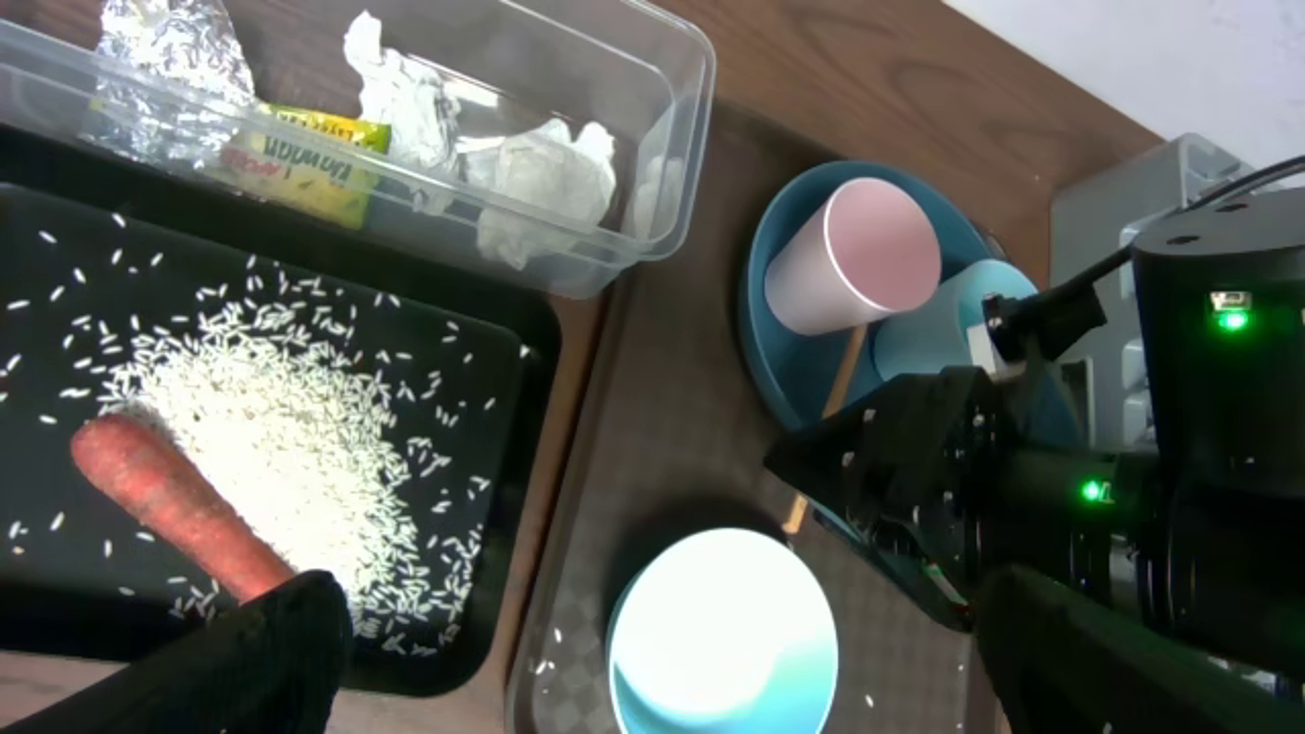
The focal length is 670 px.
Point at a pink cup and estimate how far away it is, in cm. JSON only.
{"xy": [867, 257], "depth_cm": 35.1}
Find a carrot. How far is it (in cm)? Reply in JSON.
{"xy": [176, 500], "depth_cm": 26.6}
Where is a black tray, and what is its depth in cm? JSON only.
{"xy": [459, 520], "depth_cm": 32.5}
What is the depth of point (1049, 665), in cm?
8.0
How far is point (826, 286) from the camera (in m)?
0.350
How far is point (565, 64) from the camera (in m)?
0.360
